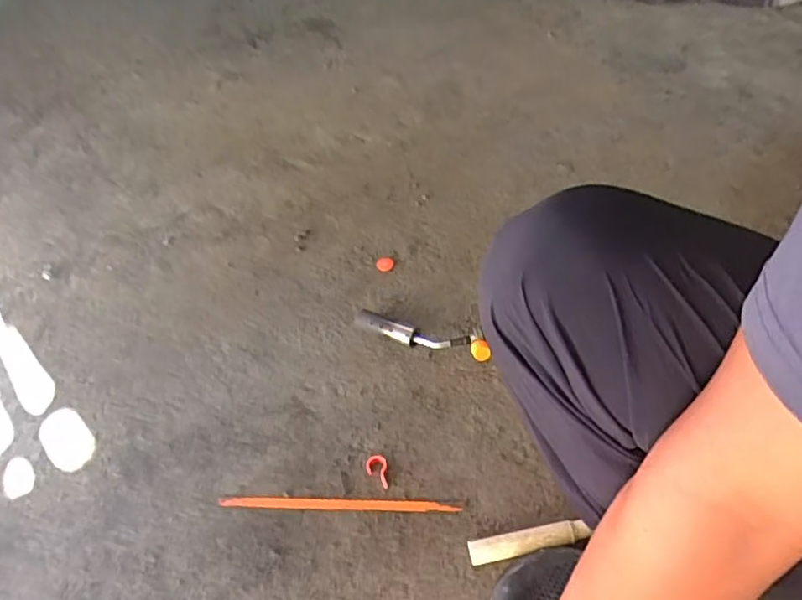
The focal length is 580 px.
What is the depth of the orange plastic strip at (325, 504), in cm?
71.7
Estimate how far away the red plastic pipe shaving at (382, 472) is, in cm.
73.9
